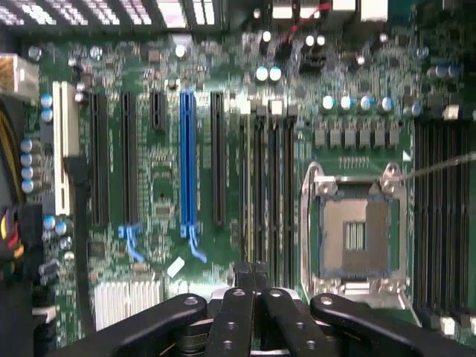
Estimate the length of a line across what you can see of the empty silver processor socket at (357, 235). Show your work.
True size ~ 7.7 cm
Endpoints: (300, 237), (407, 235)
Apparent size = sqrt((407 - 300)**2 + (237 - 235)**2) = 107 px
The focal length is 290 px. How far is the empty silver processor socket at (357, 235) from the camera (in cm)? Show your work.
Depth = focal length * true size / apparent size = 290 * 7.7 / 107 = 20.9 cm
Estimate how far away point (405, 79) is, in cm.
20.6
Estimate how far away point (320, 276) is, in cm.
20.5
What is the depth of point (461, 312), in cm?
19.8
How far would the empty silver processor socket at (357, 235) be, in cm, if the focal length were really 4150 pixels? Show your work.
Depth = focal length * true size / apparent size = 4150 * 7.7 / 107 = 298.6 cm
